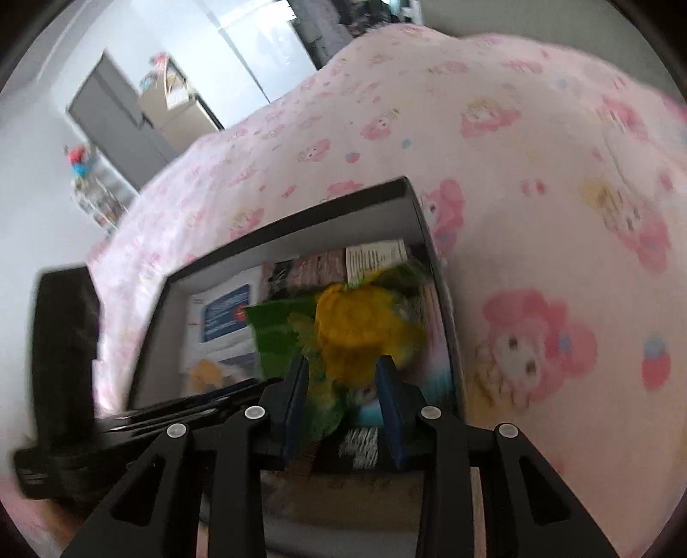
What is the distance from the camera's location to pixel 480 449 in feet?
0.211

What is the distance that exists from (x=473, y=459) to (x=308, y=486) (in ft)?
0.491

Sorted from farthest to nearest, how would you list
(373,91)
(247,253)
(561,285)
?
(373,91) > (247,253) > (561,285)

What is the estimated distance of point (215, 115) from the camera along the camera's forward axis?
1359 mm

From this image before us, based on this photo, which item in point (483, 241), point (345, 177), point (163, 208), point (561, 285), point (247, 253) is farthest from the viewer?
point (163, 208)

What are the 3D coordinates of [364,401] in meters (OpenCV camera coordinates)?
(0.015, 0.069, 0.161)

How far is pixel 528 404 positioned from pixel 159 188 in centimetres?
126.2

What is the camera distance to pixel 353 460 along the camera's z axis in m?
0.145

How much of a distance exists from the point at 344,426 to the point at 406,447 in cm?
10.0

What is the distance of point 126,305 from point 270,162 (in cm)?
48.3

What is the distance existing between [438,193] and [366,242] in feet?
0.296

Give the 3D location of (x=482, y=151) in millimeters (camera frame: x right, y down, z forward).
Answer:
(145, -148, 216)

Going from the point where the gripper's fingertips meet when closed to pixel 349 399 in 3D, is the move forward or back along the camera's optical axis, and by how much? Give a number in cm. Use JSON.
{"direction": "forward", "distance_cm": 3.4}

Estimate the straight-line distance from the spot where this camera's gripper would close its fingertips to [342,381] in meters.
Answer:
0.034

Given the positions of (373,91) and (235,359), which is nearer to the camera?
(235,359)

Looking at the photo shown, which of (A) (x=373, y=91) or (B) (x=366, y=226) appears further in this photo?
(A) (x=373, y=91)

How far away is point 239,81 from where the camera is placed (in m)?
1.187

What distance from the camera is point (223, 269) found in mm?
255

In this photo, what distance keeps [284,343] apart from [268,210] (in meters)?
0.298

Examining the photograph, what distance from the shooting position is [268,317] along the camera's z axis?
7.56 inches

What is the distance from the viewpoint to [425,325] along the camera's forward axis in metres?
0.172

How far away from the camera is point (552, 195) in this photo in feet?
0.505

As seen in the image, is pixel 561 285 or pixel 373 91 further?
pixel 373 91

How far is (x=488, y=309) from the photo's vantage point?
16.1 centimetres

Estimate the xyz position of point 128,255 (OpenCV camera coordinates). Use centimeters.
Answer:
(-71.4, -13.4, 67.4)

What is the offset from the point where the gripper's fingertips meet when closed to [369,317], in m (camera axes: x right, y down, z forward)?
(0.015, -0.023, 0.026)

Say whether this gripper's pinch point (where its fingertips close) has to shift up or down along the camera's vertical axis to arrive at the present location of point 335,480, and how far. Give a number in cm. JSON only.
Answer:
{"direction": "down", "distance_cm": 9.6}
